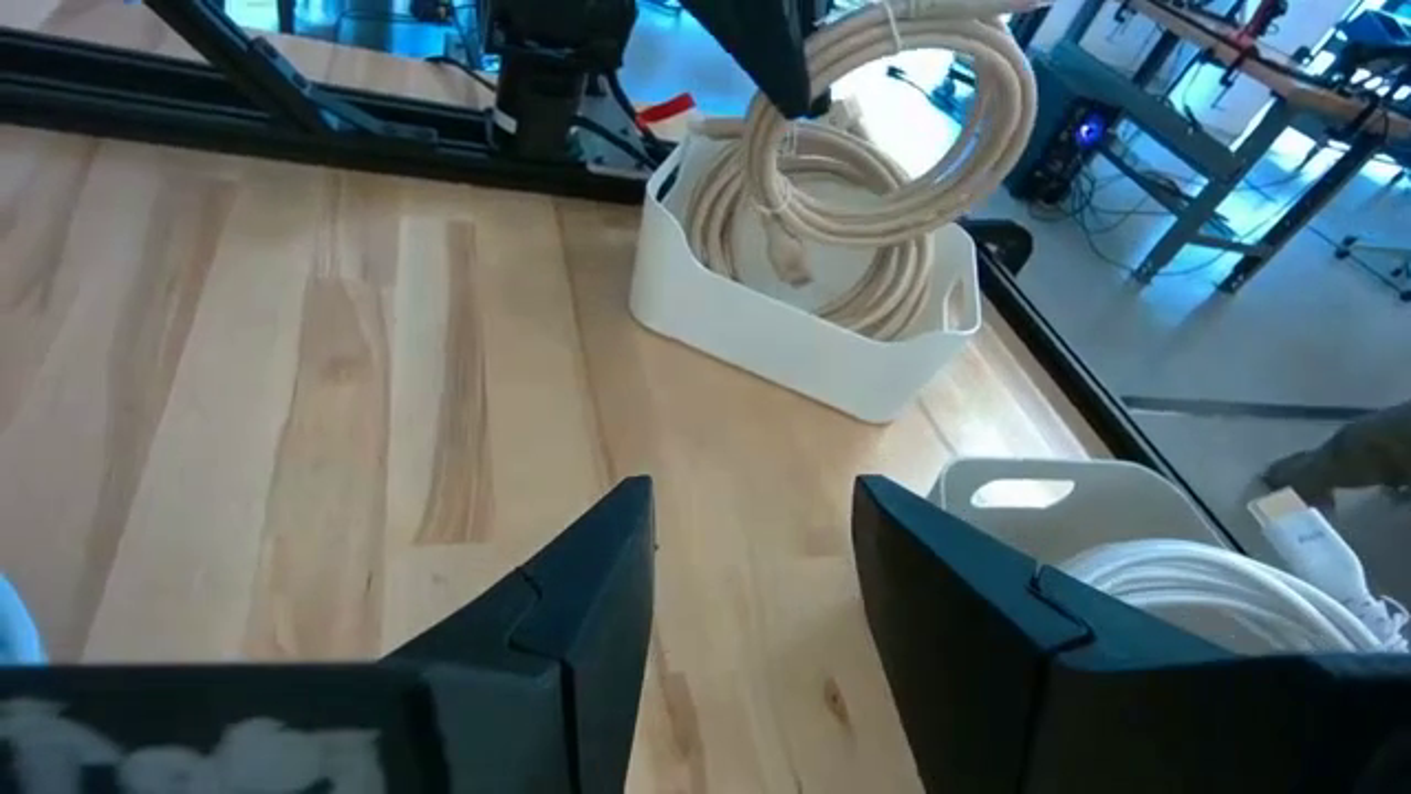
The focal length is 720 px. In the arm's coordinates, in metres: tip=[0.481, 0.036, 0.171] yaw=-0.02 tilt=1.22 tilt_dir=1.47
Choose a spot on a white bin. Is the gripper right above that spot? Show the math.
White bin: pixel (746, 320)
Going straight down, the gripper lands: below the image
Offset right in the image ≈ 0.047 m
Offset up in the image ≈ 0.261 m
Image right, in the arm's axes = (cos(yaw), sin(yaw)) = (cos(-0.02), sin(-0.02)) = (1.000, -0.020)
Image up, in the arm's axes = (-sin(yaw), cos(yaw)) = (0.020, 1.000)
Move = offset right · image right + offset up · image up = 0.047 · (1.000, -0.020) + 0.261 · (0.020, 1.000) = (0.052, 0.260) m
Goal = tip + move = (0.481, 0.036) + (0.052, 0.260) = (0.533, 0.296) m
Distance to move = √(0.052² + 0.260²) = 0.265 m
Lined up (within 0.02 m)? 0.265 ≥ 0.02, so no
